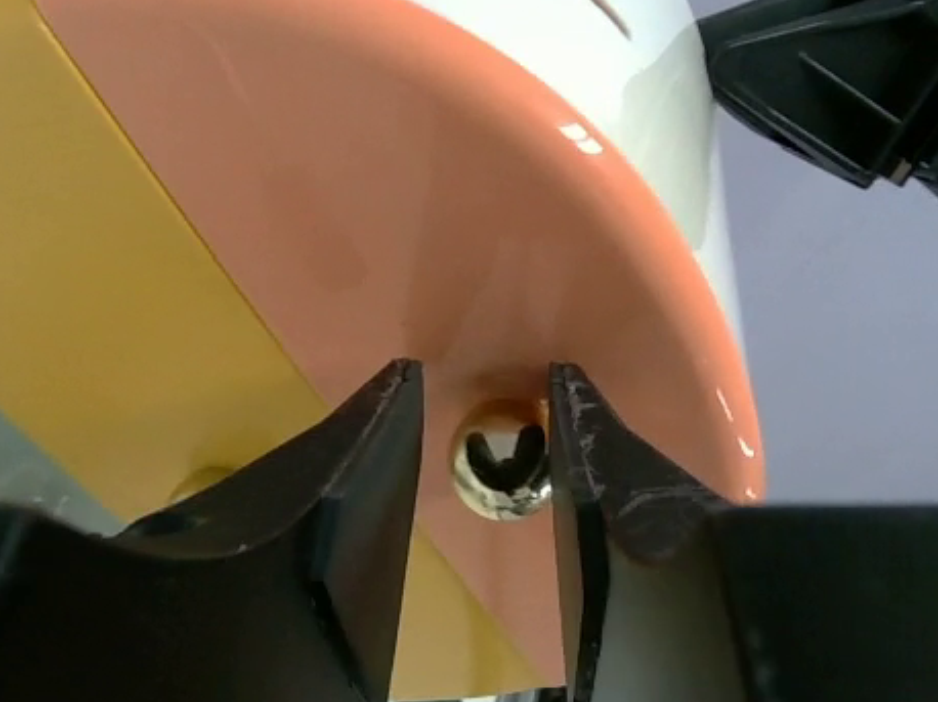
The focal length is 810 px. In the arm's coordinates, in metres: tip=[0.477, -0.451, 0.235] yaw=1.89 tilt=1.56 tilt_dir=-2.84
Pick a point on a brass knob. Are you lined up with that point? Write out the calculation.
Brass knob: pixel (502, 465)
Where the gripper would land if lowered straight down: (484, 376)
Gap right in the picture ≈ 0.013 m
Gap up in the picture ≈ -0.013 m
Picture right, in the arm's axes = (cos(yaw), sin(yaw)) = (cos(1.89), sin(1.89)) = (-0.314, 0.949)
Picture up, in the arm's axes = (-sin(yaw), cos(yaw)) = (-0.949, -0.314)
Move = gap right × picture right + gap up × picture up = 0.013 × (-0.314, 0.949) + (-0.013) × (-0.949, -0.314) = (0.008, 0.016) m
New position = tip + move = (0.477, -0.451) + (0.008, 0.016) = (0.485, -0.435) m
Distance to move = √(0.008² + 0.016²) = 0.018 m
Lined up (within 0.02 m)? 0.018 < 0.02, so yes
